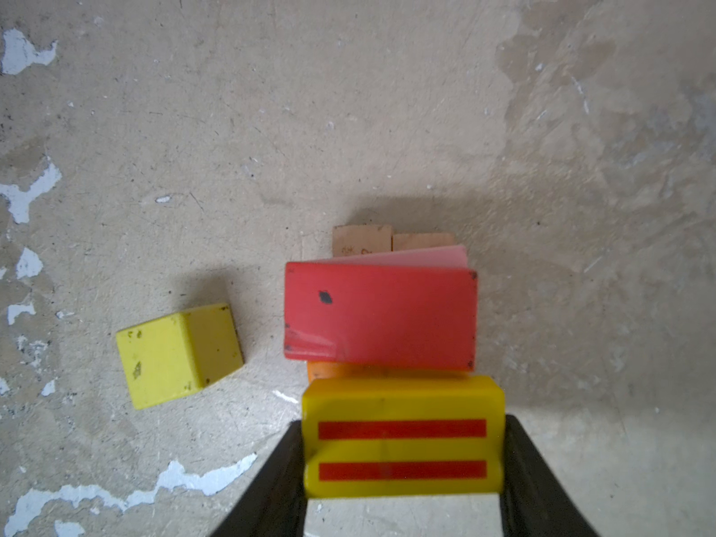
Q1. Suppose the camera faces due south. Is the striped yellow brick at (402, 436) on the west or east side of the yellow-green cube at (178, 356)?
A1. west

Q2. A person stands opposite the camera, facing it. Is 'reach right from the red block at (380, 315)' the right advice for getting the yellow-green cube at (178, 356)?
A2. yes

